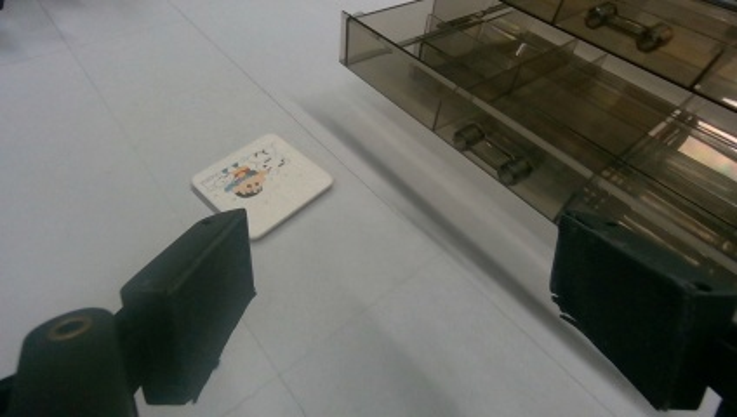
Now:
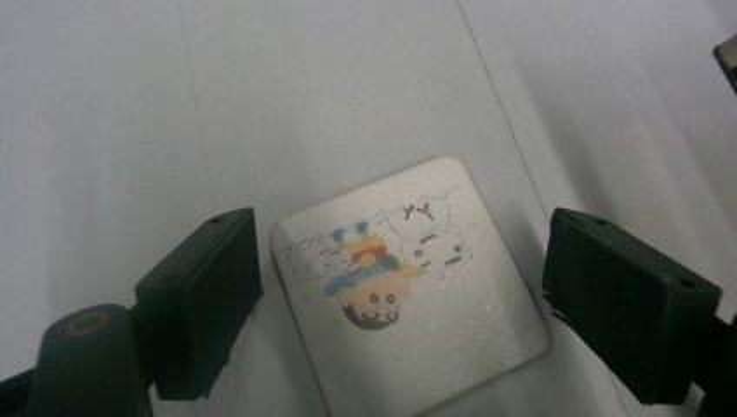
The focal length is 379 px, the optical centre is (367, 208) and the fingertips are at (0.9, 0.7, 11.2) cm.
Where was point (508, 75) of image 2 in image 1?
[290, 104]
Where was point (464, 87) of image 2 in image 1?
[270, 111]
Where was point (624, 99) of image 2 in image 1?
[345, 100]
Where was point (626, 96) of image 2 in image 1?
[345, 99]
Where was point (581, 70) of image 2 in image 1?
[323, 96]
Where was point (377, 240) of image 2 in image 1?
[244, 167]
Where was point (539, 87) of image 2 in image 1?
[306, 105]
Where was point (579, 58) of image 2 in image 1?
[321, 92]
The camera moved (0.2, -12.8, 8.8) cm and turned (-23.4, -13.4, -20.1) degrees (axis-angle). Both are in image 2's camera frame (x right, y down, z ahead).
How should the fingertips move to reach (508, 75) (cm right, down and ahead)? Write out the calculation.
Same point in image 1: (290, 104)
Lens distortion: small
Without the rotation = (290, 104) rotated by (23.4, 13.4, 20.1) degrees = (453, -101)
Shift in y = -101 - 75 = -176 px
Pixels from centre = -101 - 208 = -309 px
Depth = (focal length * move down - pixels from centre * move ahead) / shift = (379 * (-12.8) - (-309) * 8.8) / (-176) = (-4851.2 - (-2719.2)) / (-176) = -2132 / (-176) = 12.1 cm
Right of the camera = (x - centre x) * depth / focal length = (508 - 367) * 12.1 / 379 = 4.5 cm
Down from the camera = (y - centre y) * depth / focal length = (75 - 208) * 12.1 / 379 = -4.2 cm
From the fingertips = (right, down, depth) - fingertips = (4.5, -4.2, 12.1) - (0.9, 0.7, 11.2) = (3.6, -4.9, 0.9) cm
Between the fingers? no
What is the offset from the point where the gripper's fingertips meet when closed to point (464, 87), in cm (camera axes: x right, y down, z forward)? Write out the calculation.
Same point in image 1: (270, 111)
Lens distortion: small
Without the rotation = (270, 111) rotated by (23.4, 13.4, 20.1) degrees = (427, -97)
Shift in y = -97 - 87 = -184 px
Pixels from centre = -97 - 208 = -305 px
Depth = (focal length * move down - pixels from centre * move ahead) / shift = (379 * (-12.8) - (-305) * 8.8) / (-184) = (-4851.2 - (-2684)) / (-184) = -2167.2 / (-184) = 11.8 cm
Right of the camera = (x - centre x) * depth / focal length = (464 - 367) * 11.8 / 379 = 3.0 cm
Down from the camera = (y - centre y) * depth / focal length = (87 - 208) * 11.8 / 379 = -3.8 cm
From the fingertips = (right, down, depth) - fingertips = (3.0, -3.8, 11.8) - (0.9, 0.7, 11.2) = (2.1, -4.5, 0.6) cm
Between the fingers? no
